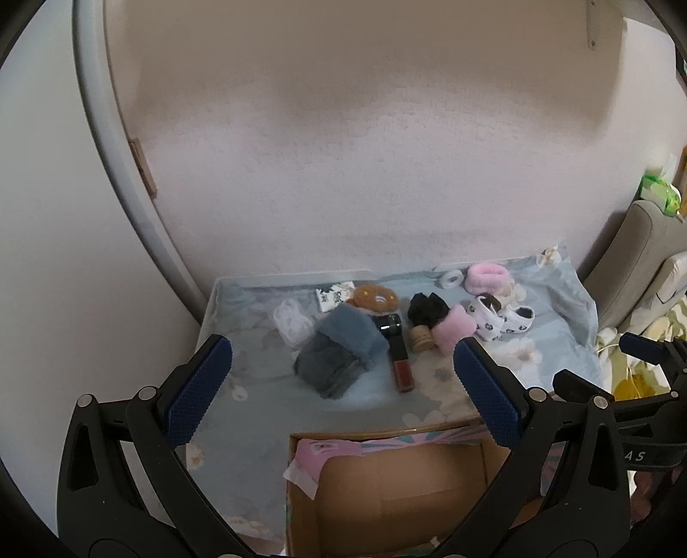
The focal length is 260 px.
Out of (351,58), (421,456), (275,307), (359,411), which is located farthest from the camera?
(275,307)

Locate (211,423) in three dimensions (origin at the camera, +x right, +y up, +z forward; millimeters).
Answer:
(-201, -225, 313)

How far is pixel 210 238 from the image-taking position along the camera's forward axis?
14.51 inches

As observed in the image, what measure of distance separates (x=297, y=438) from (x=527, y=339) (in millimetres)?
409

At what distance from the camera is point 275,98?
0.240m

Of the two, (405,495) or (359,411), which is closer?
(405,495)

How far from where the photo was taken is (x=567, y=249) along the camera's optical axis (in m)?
0.424

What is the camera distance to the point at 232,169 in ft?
0.975

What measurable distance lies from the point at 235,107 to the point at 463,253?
410 mm

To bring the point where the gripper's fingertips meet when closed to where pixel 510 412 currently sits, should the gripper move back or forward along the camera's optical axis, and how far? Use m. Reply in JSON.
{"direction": "back", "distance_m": 0.070}

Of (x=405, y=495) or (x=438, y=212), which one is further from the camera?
(x=438, y=212)

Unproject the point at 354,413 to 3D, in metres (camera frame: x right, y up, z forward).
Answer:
(0.012, -0.195, 0.331)

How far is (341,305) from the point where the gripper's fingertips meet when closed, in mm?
252

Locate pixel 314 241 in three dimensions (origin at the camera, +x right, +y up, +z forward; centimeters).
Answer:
(-4.6, 5.0, 39.0)

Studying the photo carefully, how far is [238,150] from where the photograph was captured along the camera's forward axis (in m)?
0.281

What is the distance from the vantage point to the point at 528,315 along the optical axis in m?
0.381

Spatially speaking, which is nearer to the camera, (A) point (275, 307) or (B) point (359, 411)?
(B) point (359, 411)

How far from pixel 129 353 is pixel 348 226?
1.144 ft

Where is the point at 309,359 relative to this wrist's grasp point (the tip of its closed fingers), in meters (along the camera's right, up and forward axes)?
(-0.049, -0.082, 0.214)

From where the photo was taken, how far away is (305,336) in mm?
421

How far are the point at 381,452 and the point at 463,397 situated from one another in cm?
14.5

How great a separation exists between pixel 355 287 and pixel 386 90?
0.310 m

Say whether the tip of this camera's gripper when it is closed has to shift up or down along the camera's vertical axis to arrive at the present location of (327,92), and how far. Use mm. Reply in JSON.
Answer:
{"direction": "up", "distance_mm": 237}

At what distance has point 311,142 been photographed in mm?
285

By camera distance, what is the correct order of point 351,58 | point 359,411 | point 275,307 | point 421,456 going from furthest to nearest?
point 275,307, point 359,411, point 421,456, point 351,58

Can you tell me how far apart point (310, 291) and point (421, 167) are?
0.278 meters

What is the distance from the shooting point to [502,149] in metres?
0.294
